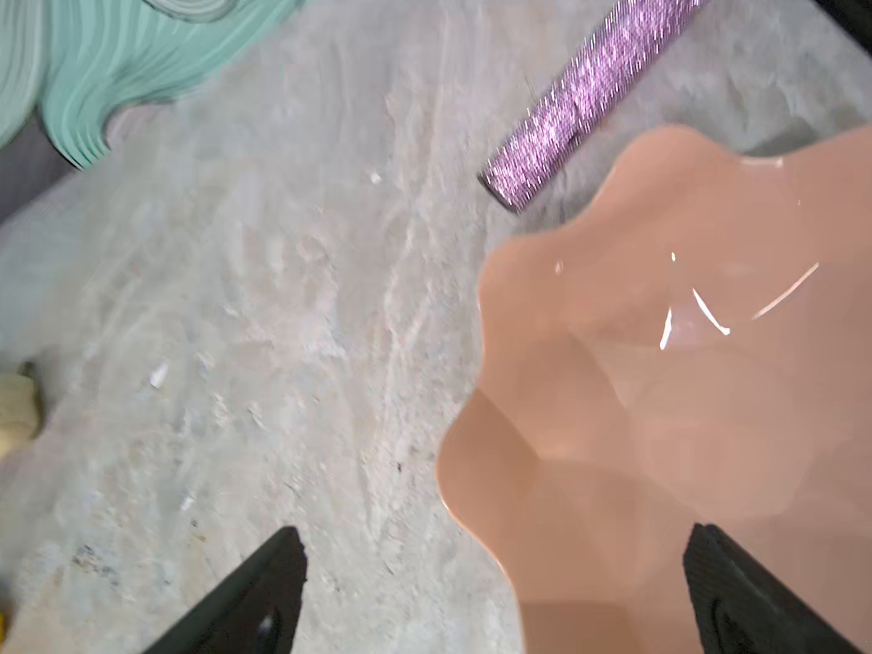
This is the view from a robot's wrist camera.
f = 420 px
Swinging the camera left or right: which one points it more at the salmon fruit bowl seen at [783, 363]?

right

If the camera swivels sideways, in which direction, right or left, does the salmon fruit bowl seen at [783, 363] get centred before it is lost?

right

